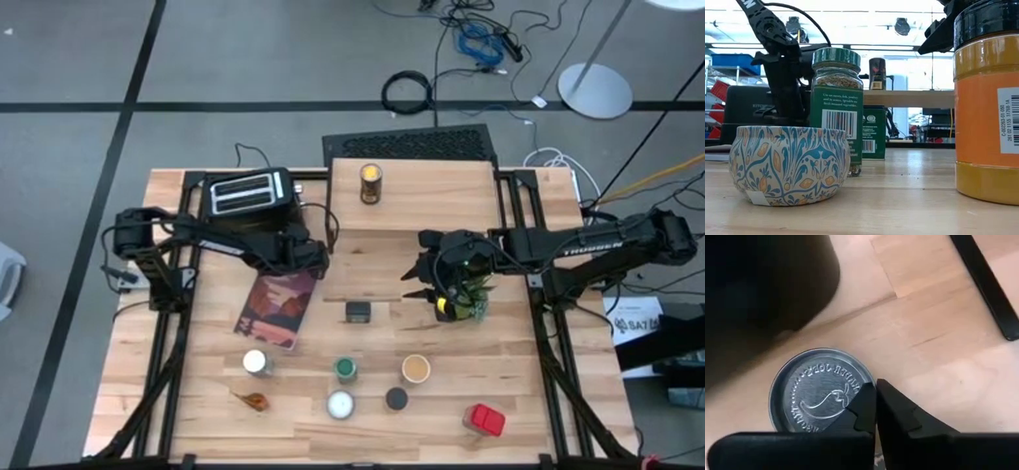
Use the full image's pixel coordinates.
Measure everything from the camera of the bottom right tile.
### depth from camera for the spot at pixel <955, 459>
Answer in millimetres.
36 millimetres.

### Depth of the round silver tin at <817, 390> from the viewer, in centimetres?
10.7 centimetres.

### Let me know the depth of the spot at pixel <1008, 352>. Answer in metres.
0.113 metres.

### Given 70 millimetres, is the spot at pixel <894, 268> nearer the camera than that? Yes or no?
No.

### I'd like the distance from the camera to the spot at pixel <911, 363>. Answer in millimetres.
113 millimetres.

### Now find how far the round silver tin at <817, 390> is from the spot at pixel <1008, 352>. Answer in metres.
0.101 metres.

